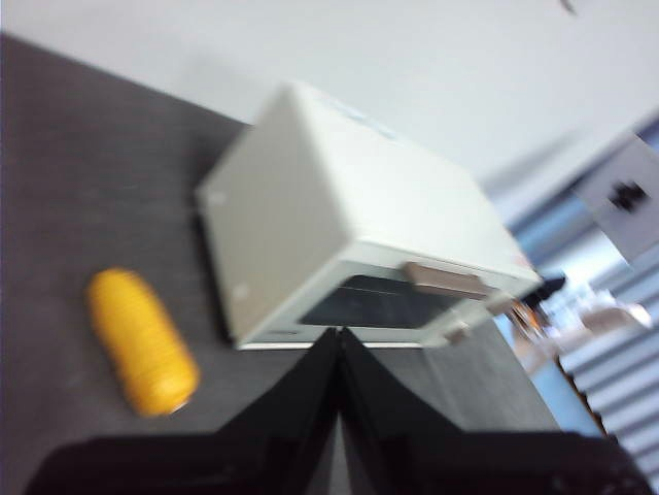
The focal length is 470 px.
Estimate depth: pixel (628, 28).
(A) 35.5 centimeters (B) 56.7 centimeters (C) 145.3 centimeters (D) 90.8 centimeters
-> (D) 90.8 centimeters
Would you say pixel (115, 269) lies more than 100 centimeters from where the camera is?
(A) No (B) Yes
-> (A) No
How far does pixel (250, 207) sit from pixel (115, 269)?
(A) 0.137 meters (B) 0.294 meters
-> (A) 0.137 meters
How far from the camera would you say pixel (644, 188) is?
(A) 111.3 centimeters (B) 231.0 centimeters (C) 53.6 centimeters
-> (A) 111.3 centimeters
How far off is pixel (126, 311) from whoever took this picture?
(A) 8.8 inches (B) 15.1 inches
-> (B) 15.1 inches
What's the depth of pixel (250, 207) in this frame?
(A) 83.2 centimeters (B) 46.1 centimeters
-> (B) 46.1 centimeters
